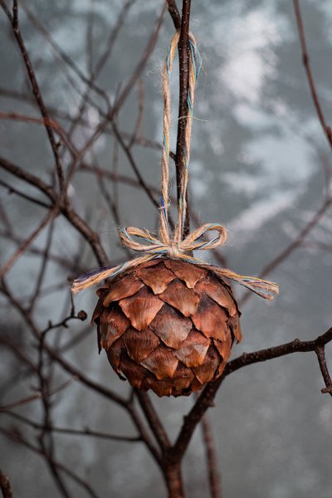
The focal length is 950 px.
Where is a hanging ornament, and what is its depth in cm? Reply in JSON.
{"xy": [169, 289], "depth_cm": 49.0}
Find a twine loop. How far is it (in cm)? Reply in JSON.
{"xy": [176, 238], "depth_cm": 52.1}
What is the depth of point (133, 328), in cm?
48.8
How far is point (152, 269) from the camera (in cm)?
50.1
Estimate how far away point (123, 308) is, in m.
0.49
